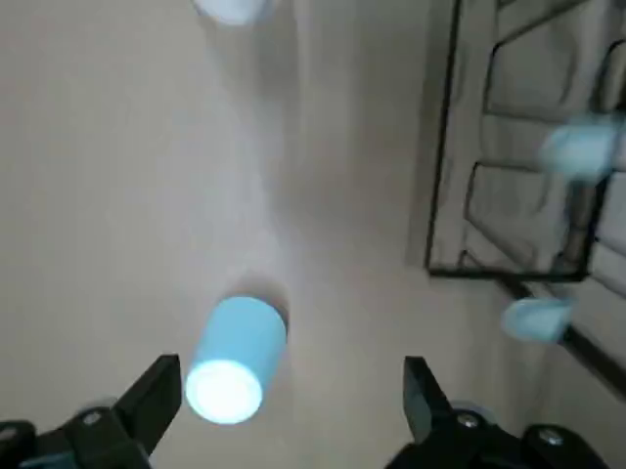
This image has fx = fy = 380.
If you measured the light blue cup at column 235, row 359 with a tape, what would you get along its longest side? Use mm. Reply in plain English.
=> 105mm end to end.
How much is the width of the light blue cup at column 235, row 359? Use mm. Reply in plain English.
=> Around 63mm across.
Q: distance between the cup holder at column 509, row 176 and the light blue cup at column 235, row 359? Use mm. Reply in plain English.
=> Approximately 253mm.
